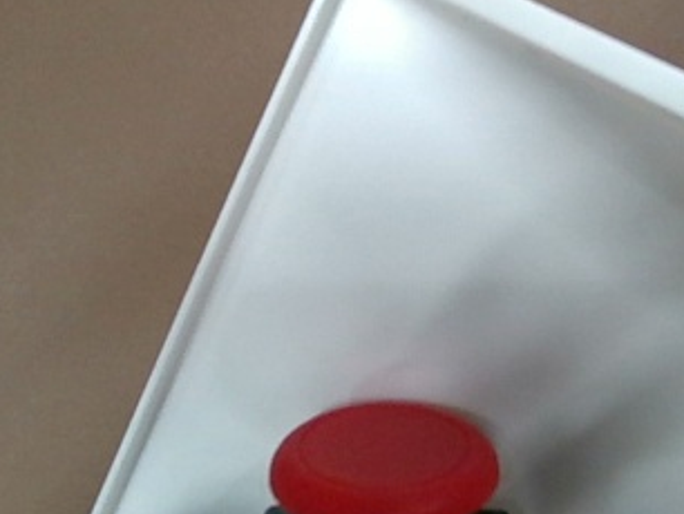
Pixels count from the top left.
Judging from the image, how far is point (510, 363) from the button seen at (387, 479)?
(A) 4 cm
(B) 1 cm
(C) 2 cm
Answer: (A) 4 cm
What's the camera depth reading for point (293, 175)?
(A) 17 cm
(B) 8 cm
(C) 34 cm
Answer: (A) 17 cm
Given 5.9 cm, is the button seen at (387, 479) nearer the camera than that?
(A) No
(B) Yes
Answer: (A) No
Guess how far point (173, 425) is from the lens.
(A) 13 cm
(B) 19 cm
Answer: (B) 19 cm
If you measured from the camera, would point (452, 117) or point (137, 206) be closer?
(A) point (137, 206)
(B) point (452, 117)
Answer: (B) point (452, 117)
I want to know how far point (488, 401) is from the camera.
(A) 64 cm
(B) 41 cm
(C) 27 cm
(D) 17 cm
Answer: (D) 17 cm
Guess how far point (510, 363) is from the lens.
(A) 17 cm
(B) 26 cm
Answer: (A) 17 cm
